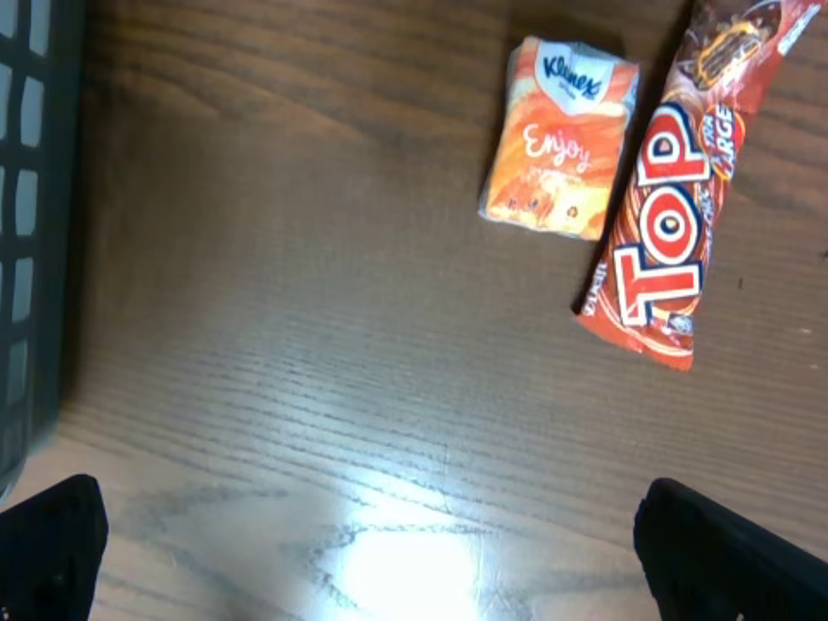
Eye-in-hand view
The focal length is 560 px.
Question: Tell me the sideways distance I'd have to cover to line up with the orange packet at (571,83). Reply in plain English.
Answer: 8.2 cm to the right, roughly.

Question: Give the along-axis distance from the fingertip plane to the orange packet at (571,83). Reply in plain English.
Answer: Around 17.0 cm to go.

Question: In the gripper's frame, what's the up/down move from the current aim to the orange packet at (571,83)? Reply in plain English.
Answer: 5.6 cm up in the tool frame.

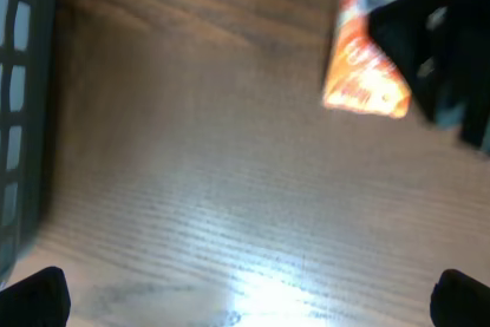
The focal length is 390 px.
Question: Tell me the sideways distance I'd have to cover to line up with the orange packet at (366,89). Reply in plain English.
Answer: 7.1 cm to the right, roughly.

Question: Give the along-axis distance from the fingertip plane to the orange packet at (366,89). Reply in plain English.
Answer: Around 15.1 cm to go.

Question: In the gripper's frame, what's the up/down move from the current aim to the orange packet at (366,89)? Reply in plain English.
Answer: 0.7 cm up in the tool frame.

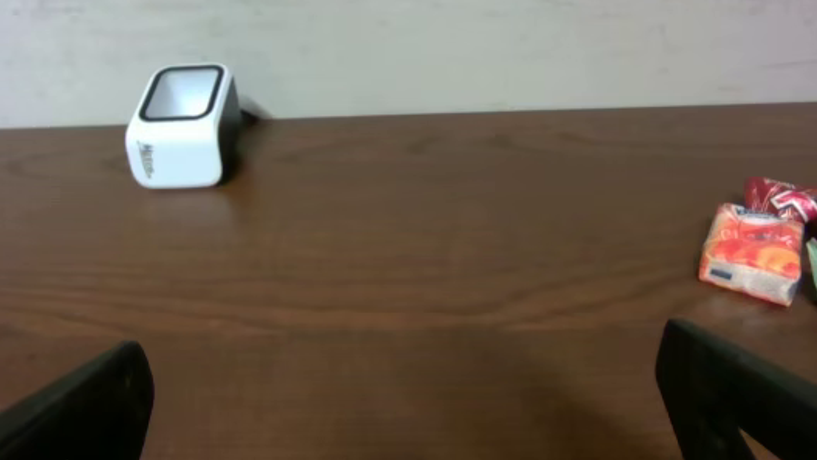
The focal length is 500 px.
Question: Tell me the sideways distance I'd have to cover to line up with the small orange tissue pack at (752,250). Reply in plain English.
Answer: 23.9 cm to the right, roughly.

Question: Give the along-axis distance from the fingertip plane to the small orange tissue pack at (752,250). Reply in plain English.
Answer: Around 21.6 cm to go.

